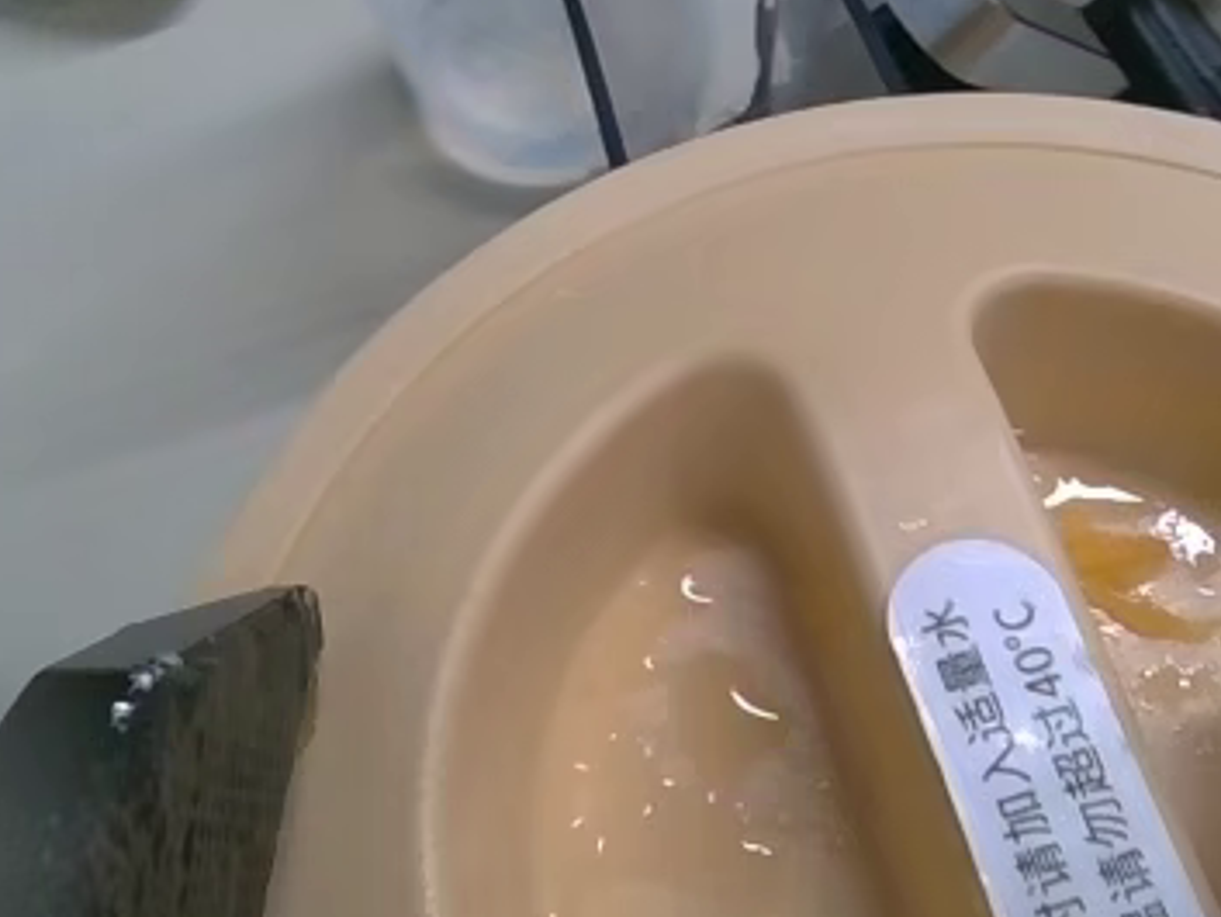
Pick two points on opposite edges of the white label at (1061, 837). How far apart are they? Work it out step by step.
Actual size ≈ 1.3 cm
Edge pixels: (979, 868), (1154, 803)
Size in the image = √((1154 − 979)² + (868 − 803)²) = 187 px
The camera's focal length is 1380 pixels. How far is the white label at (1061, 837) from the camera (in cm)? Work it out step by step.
Depth = focal length × actual size / size in the image = 1380 × 1.3 / 187 = 9.6 cm
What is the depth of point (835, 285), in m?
0.113
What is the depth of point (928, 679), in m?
0.098
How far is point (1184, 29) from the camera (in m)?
0.156
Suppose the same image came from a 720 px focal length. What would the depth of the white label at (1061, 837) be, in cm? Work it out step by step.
Depth = focal length × actual size / size in the image = 720 × 1.3 / 187 = 5.0 cm
